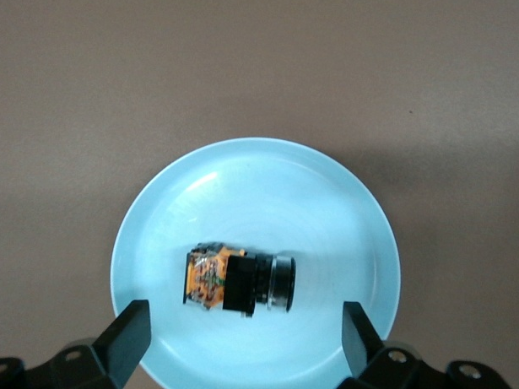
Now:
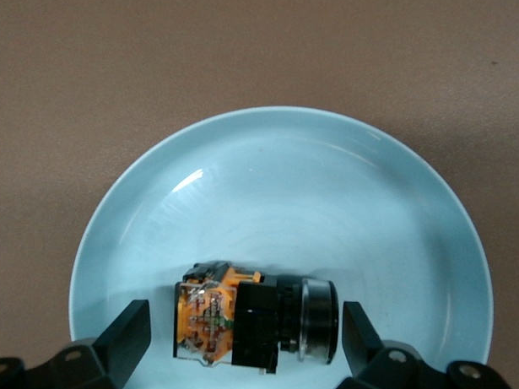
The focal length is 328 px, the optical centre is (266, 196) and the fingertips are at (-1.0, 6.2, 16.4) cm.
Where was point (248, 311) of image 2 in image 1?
[235, 274]
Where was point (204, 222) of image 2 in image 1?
[206, 214]
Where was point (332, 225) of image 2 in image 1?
[296, 220]
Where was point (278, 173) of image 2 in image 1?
[259, 182]
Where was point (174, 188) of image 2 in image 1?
[186, 189]
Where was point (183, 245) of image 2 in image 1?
[191, 230]
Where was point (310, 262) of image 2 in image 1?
[279, 245]
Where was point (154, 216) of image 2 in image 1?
[171, 208]
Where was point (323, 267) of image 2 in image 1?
[289, 249]
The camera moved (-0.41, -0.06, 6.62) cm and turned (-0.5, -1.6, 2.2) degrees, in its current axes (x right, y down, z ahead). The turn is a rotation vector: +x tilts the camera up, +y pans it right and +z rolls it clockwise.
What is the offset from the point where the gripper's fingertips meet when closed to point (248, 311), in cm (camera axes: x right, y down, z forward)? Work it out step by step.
Same point in image 1: (235, 274)
Lens distortion: small
Without the rotation = (235, 274) rotated by (0.5, 1.6, -2.2) degrees = (247, 272)
Disparity in y = 272 - 311 = -39 px
Pixels from centre = 272 - 196 = 76 px
Depth = (focal length * move down - pixels from centre * move ahead) / disparity = (328 * (-0.06) - 76 * 6.62) / (-39) = (-19.68 - 503.12) / (-39) = -522.8 / (-39) = 13.4 cm
Right of the camera = (x - centre x) * depth / focal length = (248 - 266) * 13.4 / 328 = -0.7 cm
Down from the camera = (y - centre y) * depth / focal length = (311 - 196) * 13.4 / 328 = 4.7 cm
Offset = (right, down, depth) - fingertips = (-0.7, 4.7, 13.4) - (-1.0, 6.2, 16.4) = (0.3, -1.5, -3.0) cm
Between the fingers? maybe
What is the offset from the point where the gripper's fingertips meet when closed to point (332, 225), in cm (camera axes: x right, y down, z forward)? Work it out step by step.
Same point in image 1: (296, 220)
Lens distortion: small
Without the rotation = (296, 220) rotated by (0.5, 1.6, -2.2) degrees = (306, 216)
Disparity in x = 306 - 332 = -26 px
Pixels from centre = 306 - 266 = 40 px
Depth = (focal length * move right - pixels from centre * move ahead) / disparity = (328 * (-0.41) - 40 * 6.62) / (-26) = (-134.48 - 264.8) / (-26) = -399.28 / (-26) = 15.4 cm
Right of the camera = (x - centre x) * depth / focal length = (332 - 266) * 15.4 / 328 = 3.1 cm
Down from the camera = (y - centre y) * depth / focal length = (225 - 196) * 15.4 / 328 = 1.4 cm
Offset = (right, down, depth) - fingertips = (3.1, 1.4, 15.4) - (-1.0, 6.2, 16.4) = (4.1, -4.8, -1.0) cm
Between the fingers? no
